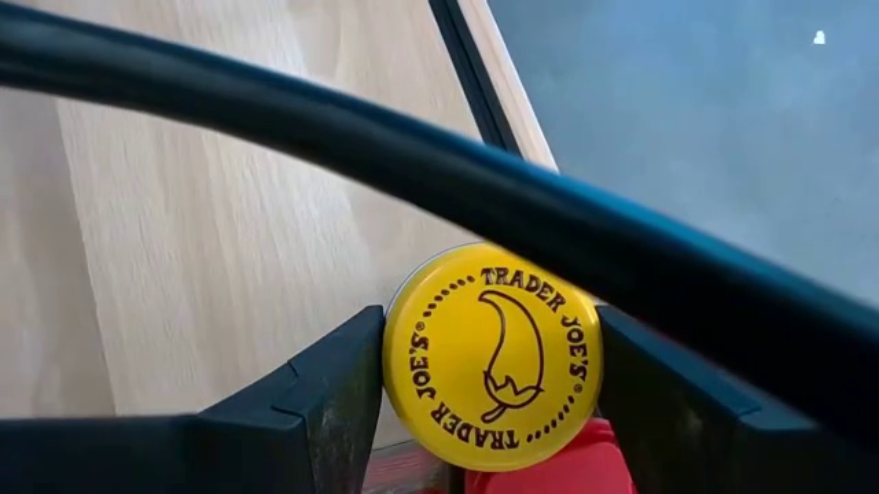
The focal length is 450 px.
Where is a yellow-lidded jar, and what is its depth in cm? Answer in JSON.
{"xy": [491, 353], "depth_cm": 8.7}
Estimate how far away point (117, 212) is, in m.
0.21
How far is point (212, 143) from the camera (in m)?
0.21
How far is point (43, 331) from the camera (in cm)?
23.7
